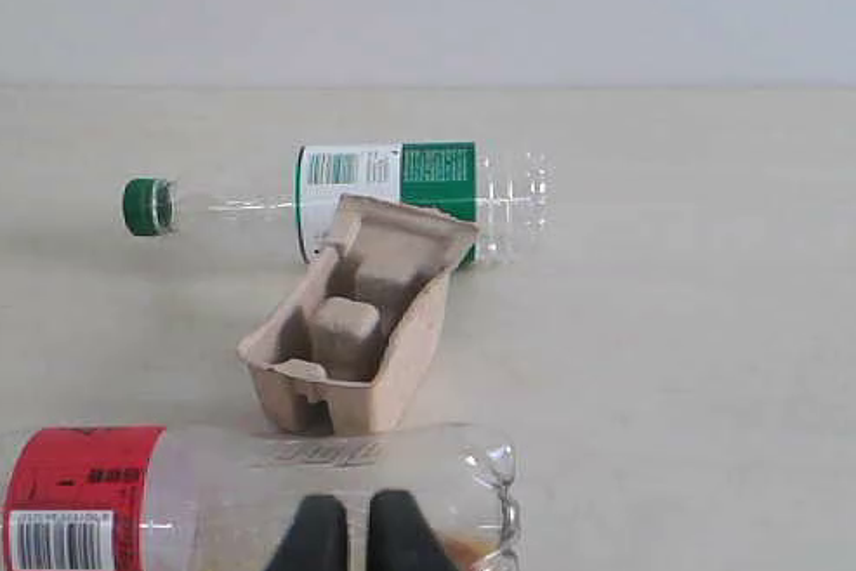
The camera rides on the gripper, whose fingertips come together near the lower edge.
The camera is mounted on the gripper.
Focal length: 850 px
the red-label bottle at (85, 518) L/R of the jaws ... left
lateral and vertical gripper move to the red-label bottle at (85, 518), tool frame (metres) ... left by 0.085 and down by 0.081
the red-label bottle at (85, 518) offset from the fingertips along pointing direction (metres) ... 0.135
